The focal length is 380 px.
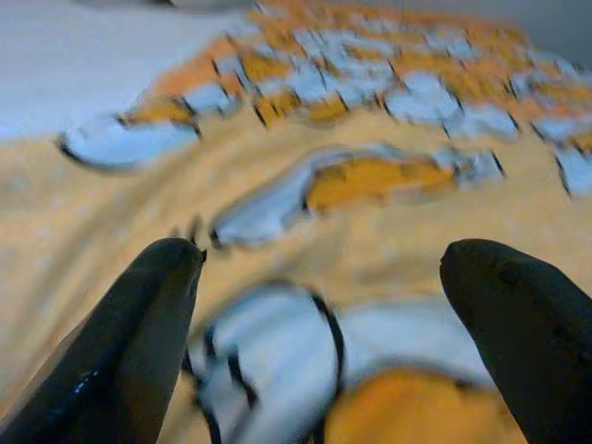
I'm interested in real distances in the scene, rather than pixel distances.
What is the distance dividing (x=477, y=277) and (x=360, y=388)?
0.483 ft

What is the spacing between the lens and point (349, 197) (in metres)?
0.31

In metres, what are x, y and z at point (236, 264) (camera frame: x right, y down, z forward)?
(-0.041, 0.031, 0.255)

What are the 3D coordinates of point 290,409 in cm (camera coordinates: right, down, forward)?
(-0.3, 10.4, 20.4)

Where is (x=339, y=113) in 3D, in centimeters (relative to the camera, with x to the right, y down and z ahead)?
(5.5, -13.6, 48.4)

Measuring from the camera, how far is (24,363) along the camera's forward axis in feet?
0.69

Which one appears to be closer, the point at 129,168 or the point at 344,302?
the point at 344,302

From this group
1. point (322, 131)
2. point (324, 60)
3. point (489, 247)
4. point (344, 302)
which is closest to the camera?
point (489, 247)

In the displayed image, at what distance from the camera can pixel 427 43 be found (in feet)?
2.87

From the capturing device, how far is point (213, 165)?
1.124ft

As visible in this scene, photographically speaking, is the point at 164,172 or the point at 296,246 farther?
the point at 164,172

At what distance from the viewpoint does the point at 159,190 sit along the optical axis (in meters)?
0.31

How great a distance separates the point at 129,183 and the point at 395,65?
0.57m

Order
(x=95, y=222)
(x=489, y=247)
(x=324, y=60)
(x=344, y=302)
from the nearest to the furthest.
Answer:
(x=489, y=247) < (x=344, y=302) < (x=95, y=222) < (x=324, y=60)

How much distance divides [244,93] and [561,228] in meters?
0.40

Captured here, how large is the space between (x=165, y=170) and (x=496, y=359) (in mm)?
303

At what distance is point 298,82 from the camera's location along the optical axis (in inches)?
22.39

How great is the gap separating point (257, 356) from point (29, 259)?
0.17 m

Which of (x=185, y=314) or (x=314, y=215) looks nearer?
(x=185, y=314)

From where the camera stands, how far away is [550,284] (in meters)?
0.07

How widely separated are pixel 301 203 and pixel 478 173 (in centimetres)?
18.9

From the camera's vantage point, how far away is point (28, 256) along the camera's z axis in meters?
0.25

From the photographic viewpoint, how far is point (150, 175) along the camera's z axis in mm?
323
